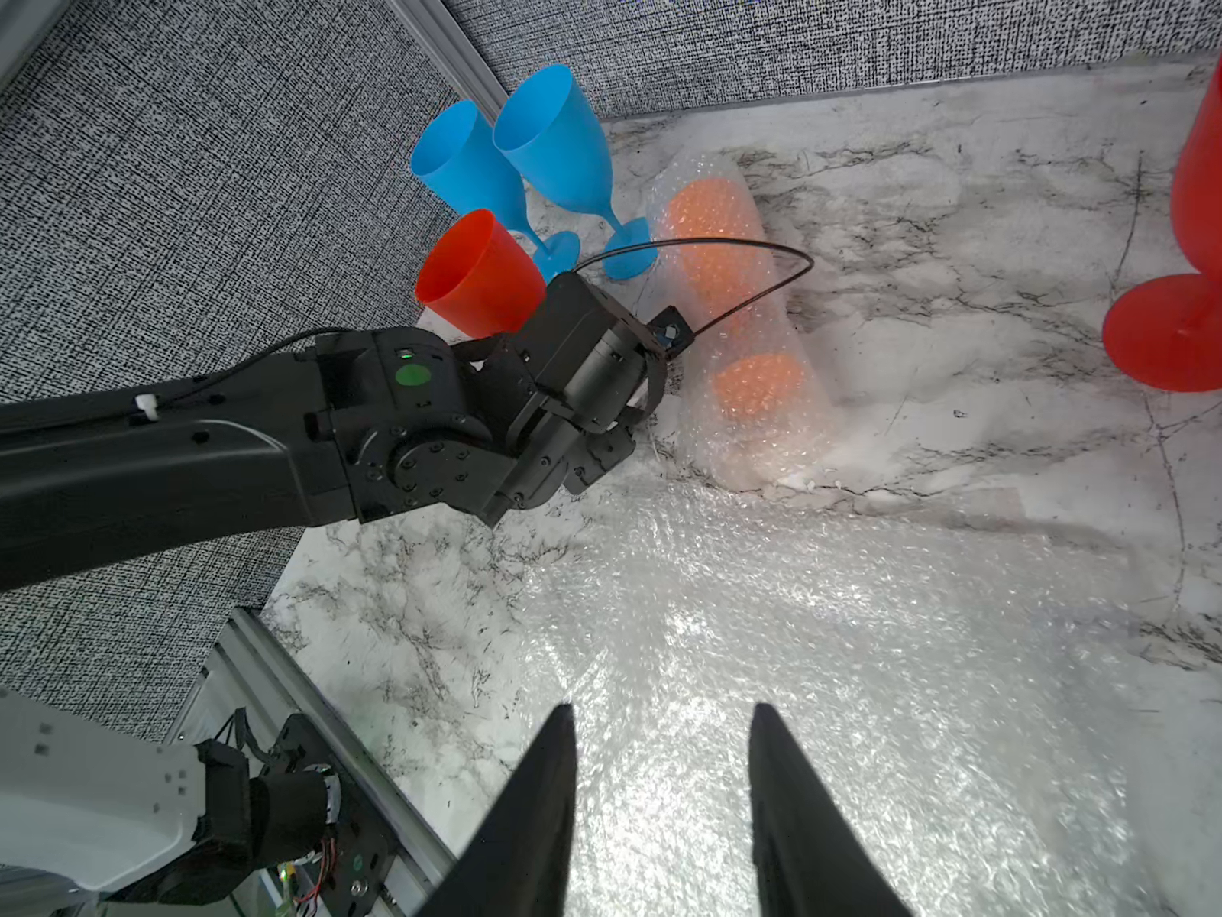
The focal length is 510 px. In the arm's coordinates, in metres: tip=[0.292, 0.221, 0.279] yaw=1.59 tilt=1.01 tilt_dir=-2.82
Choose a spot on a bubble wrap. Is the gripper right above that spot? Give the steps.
Bubble wrap: at (913, 644)
Where the gripper would land: (857, 731)
Error right in the picture: about 0.040 m
Error up in the picture: about 0.044 m
Picture right, in the arm's axes = (cos(yaw), sin(yaw)) = (cos(1.59), sin(1.59)) = (-0.019, 1.000)
Picture up, in the arm's axes = (-sin(yaw), cos(yaw)) = (-1.000, -0.019)
Move = error right * picture right + error up * picture up = 0.040 * (-0.019, 1.000) + 0.044 * (-1.000, -0.019) = (-0.045, 0.039) m
Goal = tip + move = (0.292, 0.221) + (-0.045, 0.039) = (0.247, 0.260) m
Length of the move = sqrt((-0.045)^2 + 0.039^2) = 0.060 m
Lined up (within 0.02 m)? 0.060 >= 0.02, so no
